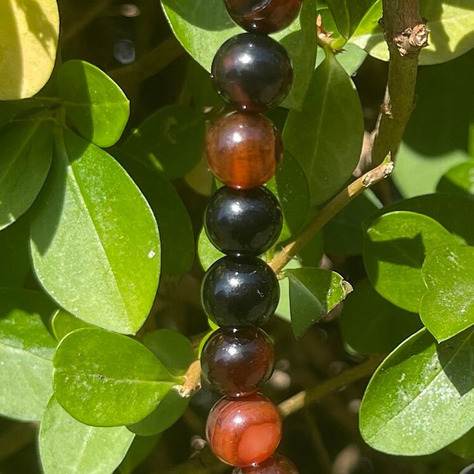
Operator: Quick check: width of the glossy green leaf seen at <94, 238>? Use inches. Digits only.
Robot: 0.5
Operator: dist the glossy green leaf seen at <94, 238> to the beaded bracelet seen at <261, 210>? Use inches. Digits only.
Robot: 0.7
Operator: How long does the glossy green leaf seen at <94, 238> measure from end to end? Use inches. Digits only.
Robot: 0.9
